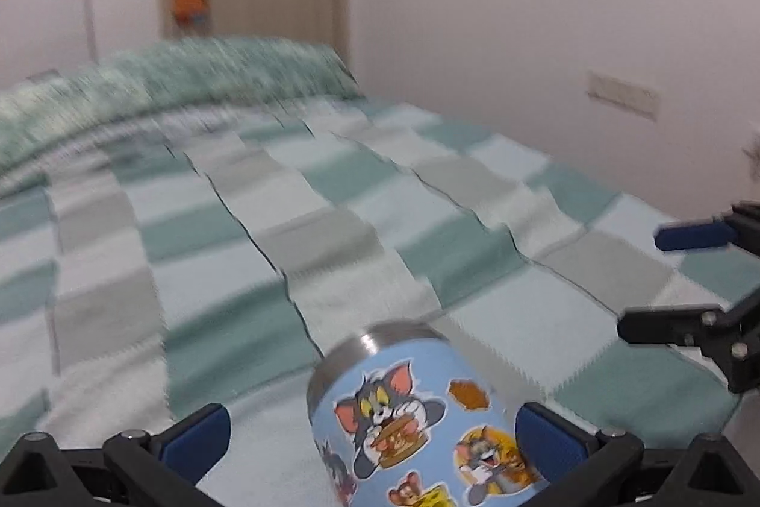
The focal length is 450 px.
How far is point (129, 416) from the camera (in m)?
0.235
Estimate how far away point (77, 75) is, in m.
0.594
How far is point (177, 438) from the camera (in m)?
0.108
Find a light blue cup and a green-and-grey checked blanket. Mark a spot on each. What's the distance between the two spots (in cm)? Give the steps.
Light blue cup: at (414, 436), depth ≈ 15.1 cm
Green-and-grey checked blanket: at (156, 278), depth ≈ 35.1 cm
Offset in the image plane ≈ 21.0 cm
Depth offset = 35.1 - 15.1 = 20.0 cm
Distance = √(offset in the image plane² + depth offset²) = √(21.0² + 20.0²) = 29.0 cm
